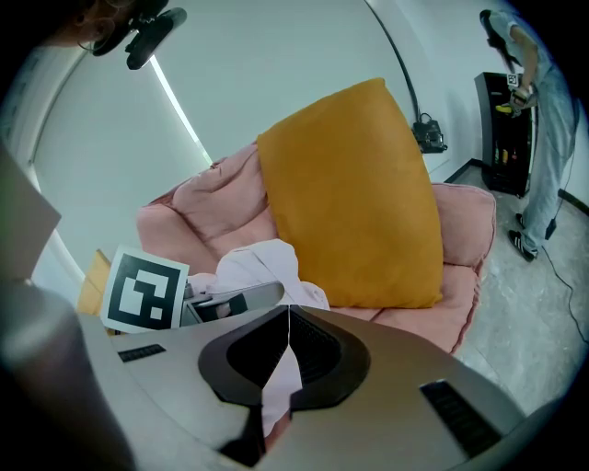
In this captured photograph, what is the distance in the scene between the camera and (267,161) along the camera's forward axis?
1.056 ft

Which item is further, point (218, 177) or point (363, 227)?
point (218, 177)

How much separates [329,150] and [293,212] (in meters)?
0.140

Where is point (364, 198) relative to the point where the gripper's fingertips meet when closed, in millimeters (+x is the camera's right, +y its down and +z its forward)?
(124, -114, 102)

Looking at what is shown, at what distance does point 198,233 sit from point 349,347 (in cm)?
44.0

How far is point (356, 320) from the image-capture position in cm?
7.6

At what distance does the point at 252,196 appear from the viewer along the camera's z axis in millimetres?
423

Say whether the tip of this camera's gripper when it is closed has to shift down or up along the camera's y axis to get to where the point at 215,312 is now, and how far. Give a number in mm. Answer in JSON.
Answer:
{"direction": "down", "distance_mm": 26}

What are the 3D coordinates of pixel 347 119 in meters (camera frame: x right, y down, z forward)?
(0.101, -0.217, 0.205)

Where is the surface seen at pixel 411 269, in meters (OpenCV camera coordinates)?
(0.194, 0.056, 0.184)

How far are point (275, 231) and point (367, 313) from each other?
334 mm

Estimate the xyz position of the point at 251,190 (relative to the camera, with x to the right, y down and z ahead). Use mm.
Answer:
(-130, -142, 420)

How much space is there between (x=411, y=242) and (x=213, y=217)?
47.2 centimetres

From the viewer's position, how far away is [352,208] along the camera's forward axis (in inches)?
8.69

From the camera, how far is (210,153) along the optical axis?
564mm

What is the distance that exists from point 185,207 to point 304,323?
449 millimetres

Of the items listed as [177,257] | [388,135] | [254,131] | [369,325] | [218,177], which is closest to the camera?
[369,325]

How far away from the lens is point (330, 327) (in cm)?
6.9

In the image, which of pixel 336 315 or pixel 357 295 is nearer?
pixel 336 315

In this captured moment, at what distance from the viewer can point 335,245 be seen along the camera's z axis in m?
0.243

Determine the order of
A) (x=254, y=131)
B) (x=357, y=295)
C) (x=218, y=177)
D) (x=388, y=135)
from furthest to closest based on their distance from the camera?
(x=254, y=131) → (x=218, y=177) → (x=357, y=295) → (x=388, y=135)

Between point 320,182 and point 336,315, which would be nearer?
point 336,315

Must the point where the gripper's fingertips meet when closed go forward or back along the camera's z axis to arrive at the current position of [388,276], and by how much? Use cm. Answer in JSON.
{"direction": "forward", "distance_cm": 9.7}

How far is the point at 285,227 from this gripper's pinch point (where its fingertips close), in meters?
0.207

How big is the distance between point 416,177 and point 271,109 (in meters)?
0.709

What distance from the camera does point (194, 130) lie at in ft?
1.599

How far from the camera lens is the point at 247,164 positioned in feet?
1.359
